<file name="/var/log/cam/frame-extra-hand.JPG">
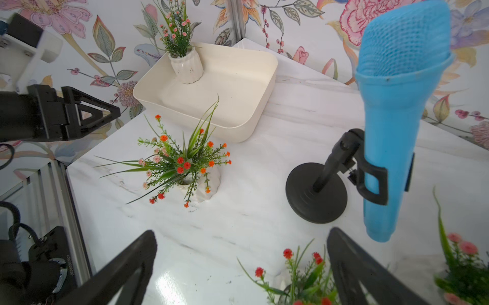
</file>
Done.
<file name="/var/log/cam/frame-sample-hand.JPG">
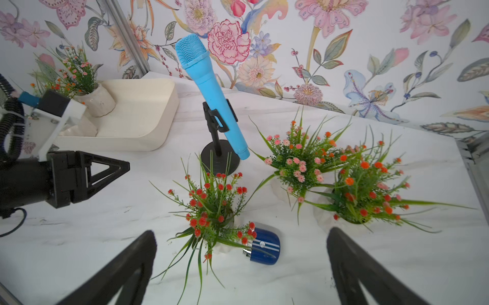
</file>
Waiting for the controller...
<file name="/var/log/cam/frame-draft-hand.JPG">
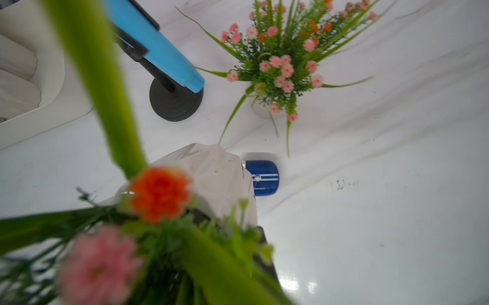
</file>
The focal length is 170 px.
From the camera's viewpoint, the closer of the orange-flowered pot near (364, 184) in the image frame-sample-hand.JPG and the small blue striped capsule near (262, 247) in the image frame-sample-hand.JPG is the orange-flowered pot.
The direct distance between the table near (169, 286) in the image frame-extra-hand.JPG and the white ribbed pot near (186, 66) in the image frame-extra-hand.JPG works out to 50.2 cm.
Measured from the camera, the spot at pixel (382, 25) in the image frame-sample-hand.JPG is 38.6 cm away.
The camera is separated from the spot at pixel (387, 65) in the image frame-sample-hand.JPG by 43.3 cm.
